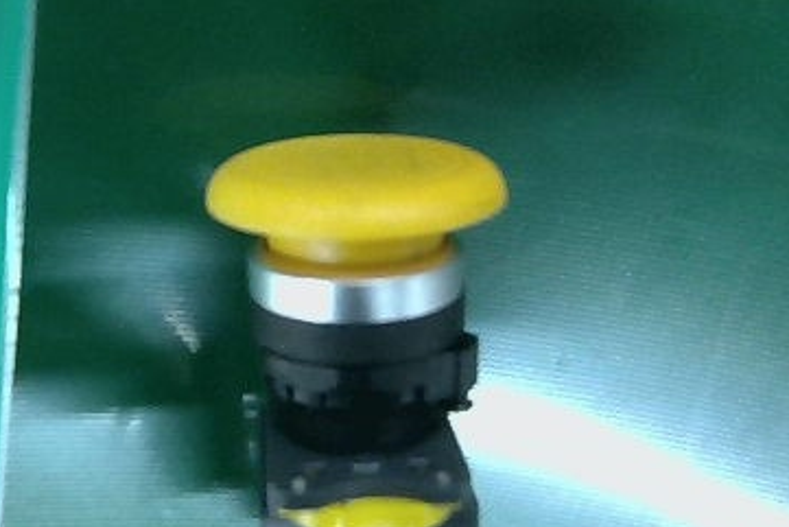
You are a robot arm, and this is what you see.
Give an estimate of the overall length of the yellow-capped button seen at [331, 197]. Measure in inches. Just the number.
1.5
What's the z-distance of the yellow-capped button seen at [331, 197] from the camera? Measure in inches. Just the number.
4.8
